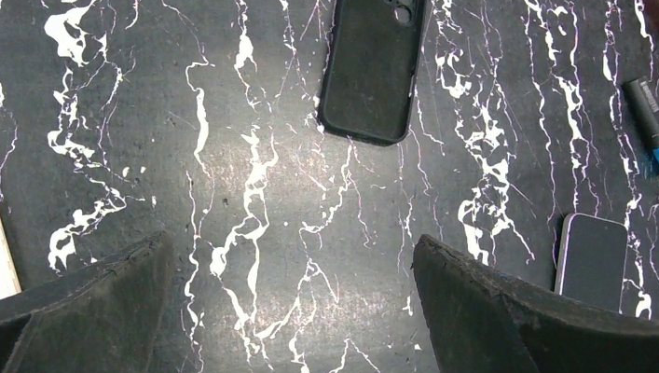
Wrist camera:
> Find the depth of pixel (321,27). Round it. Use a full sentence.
In camera coordinates, pixel (321,27) has a depth of 33 centimeters.
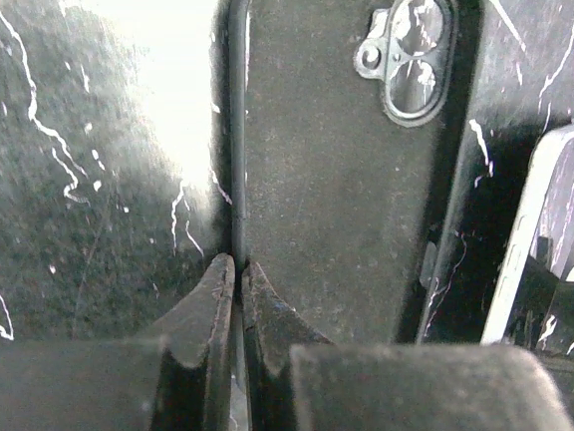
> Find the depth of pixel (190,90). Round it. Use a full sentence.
In camera coordinates, pixel (190,90) has a depth of 12 centimeters.
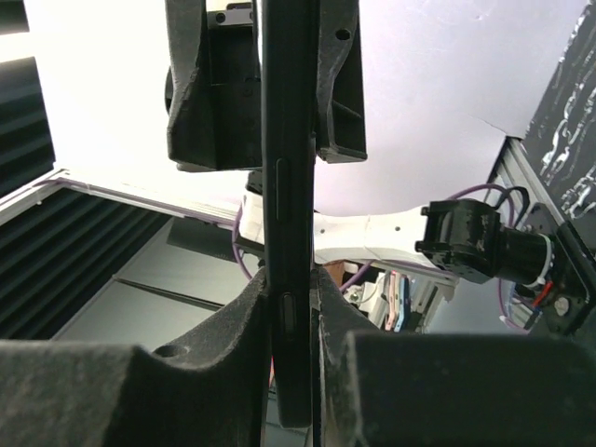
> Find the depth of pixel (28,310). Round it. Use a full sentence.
In camera coordinates, pixel (28,310) has a depth of 283 centimeters.
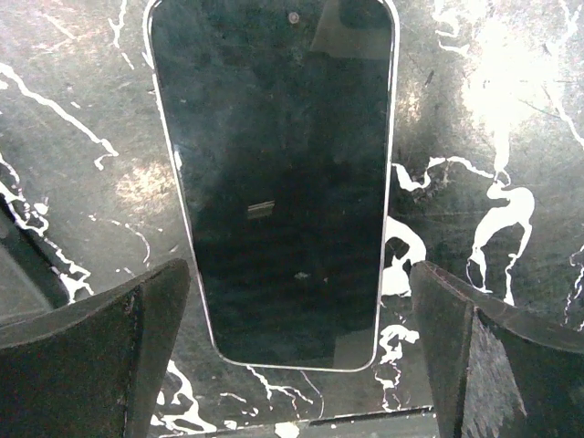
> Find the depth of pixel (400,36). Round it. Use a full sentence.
In camera coordinates, pixel (400,36) has a depth of 11 centimeters.
